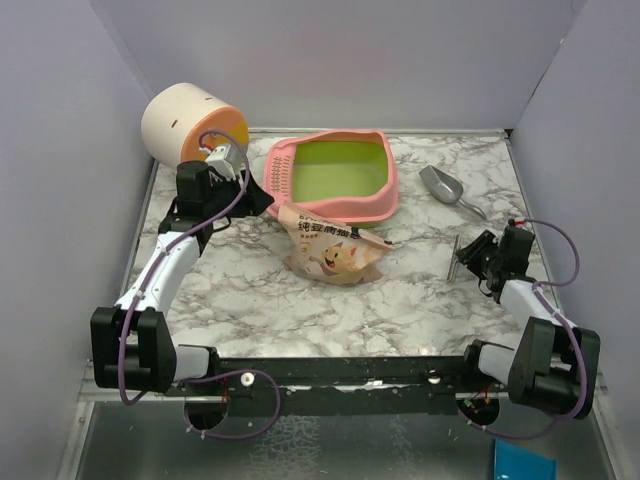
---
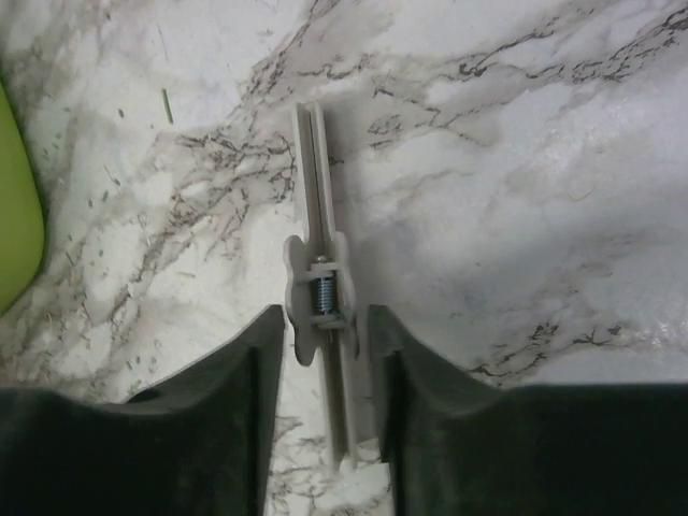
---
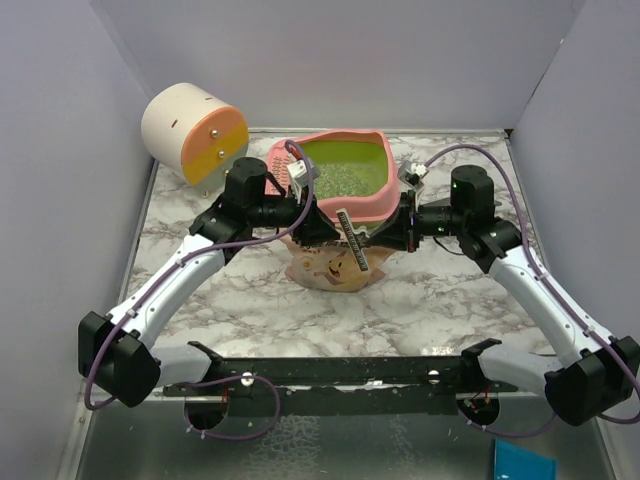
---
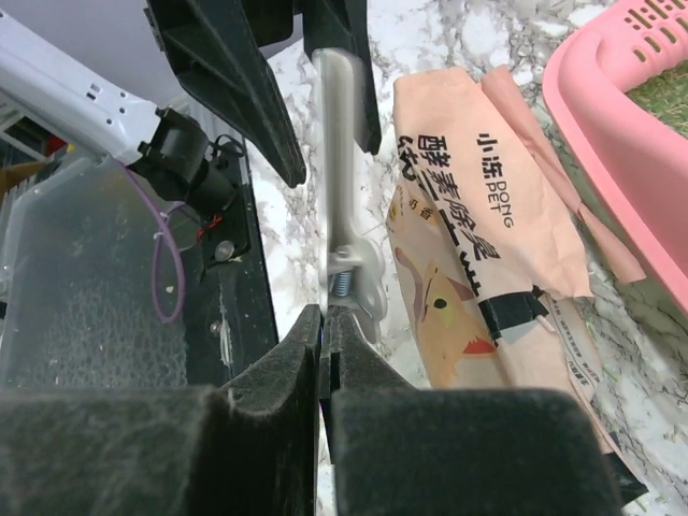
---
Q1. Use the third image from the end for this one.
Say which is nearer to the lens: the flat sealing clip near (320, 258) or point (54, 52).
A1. the flat sealing clip near (320, 258)

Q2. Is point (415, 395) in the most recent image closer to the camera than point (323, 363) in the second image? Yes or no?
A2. yes

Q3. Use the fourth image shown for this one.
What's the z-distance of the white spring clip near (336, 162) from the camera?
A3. ~150 mm

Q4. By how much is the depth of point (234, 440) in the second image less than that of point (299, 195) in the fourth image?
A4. 463 mm

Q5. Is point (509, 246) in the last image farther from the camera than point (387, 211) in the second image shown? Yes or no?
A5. yes

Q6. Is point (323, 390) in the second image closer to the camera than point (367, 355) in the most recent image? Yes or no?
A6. no

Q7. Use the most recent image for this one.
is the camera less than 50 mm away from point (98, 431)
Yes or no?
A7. yes

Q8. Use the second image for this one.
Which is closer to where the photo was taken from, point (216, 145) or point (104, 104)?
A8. point (216, 145)

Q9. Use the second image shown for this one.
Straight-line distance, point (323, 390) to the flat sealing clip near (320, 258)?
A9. ~61 mm

